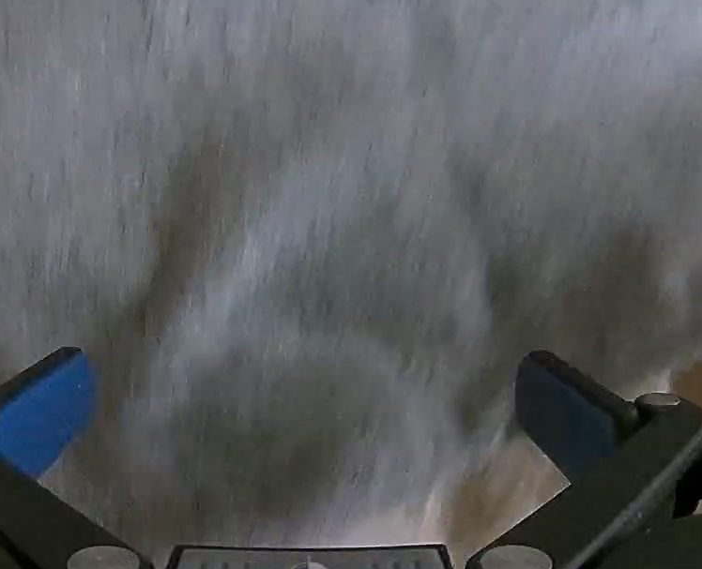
In camera coordinates, pixel (546,532) has a depth of 7.1 centimetres.
Pixel (546,532) and pixel (493,78) are 15.7 centimetres apart.
Along the camera's viewing axis, pixel (274,60) is 18.7 centimetres out.
Pixel (493,78) is more remote from the camera than pixel (7,408) by 9.9 centimetres.
The direct distance between pixel (7,408) and pixel (451,32) works out to 15.9 centimetres.
The distance from pixel (274,60) to pixel (458,75) is 5.3 centimetres.
